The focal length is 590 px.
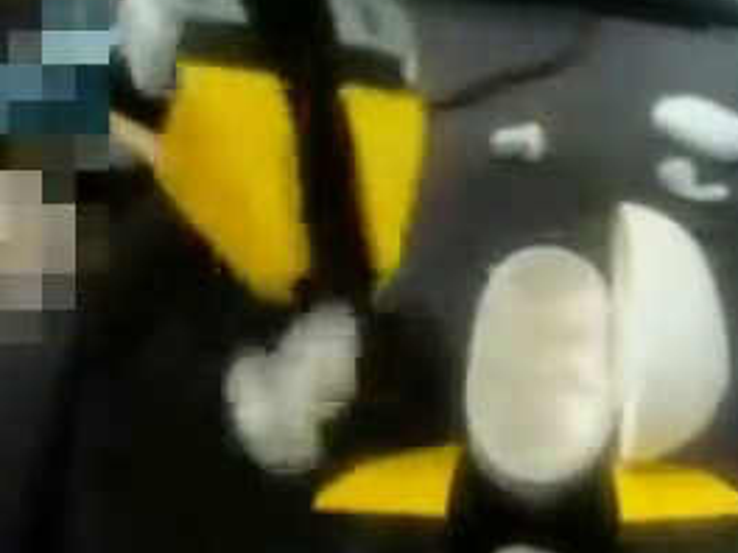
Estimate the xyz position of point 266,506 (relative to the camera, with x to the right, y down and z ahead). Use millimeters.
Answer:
(-25, 50, 122)

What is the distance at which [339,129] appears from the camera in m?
0.143

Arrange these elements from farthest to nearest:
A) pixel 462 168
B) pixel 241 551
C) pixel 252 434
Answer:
pixel 462 168 → pixel 252 434 → pixel 241 551

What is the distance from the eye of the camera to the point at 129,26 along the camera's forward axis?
0.128m

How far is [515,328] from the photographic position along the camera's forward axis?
11.5cm

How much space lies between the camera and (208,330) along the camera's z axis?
0.168 meters

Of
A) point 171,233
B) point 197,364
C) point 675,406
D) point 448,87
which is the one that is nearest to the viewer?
point 675,406

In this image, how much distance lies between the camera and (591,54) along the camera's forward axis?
0.447m

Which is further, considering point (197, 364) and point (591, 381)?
point (197, 364)

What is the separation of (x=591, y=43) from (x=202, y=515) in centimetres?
50.3

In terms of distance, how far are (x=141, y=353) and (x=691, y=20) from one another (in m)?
1.350

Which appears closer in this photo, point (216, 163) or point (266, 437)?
point (216, 163)

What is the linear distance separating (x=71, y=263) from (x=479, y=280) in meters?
0.142

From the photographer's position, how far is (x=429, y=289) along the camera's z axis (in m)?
0.185

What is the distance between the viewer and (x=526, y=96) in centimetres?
34.0

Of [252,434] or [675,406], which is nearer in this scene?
[675,406]

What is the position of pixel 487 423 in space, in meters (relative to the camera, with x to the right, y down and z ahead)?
(0.021, 0.028, 0.108)

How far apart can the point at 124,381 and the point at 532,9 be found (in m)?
0.601

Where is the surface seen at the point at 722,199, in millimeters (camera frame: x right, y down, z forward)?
(159, -32, 232)

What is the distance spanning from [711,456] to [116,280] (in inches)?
7.19

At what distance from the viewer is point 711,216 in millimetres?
224

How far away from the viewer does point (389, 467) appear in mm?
106
